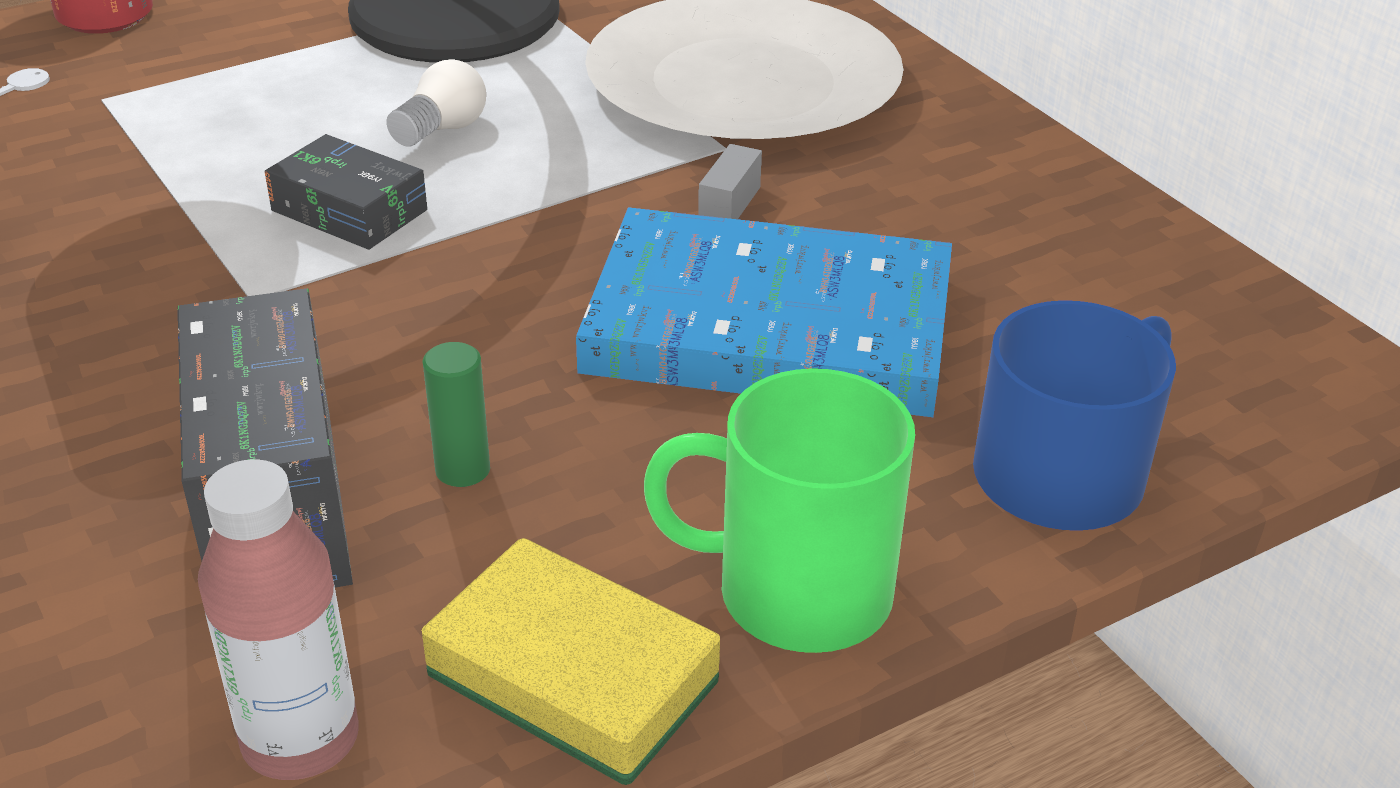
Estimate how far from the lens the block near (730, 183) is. 97.1 centimeters
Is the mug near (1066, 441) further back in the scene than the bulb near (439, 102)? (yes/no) no
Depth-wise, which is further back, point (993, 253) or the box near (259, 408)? point (993, 253)
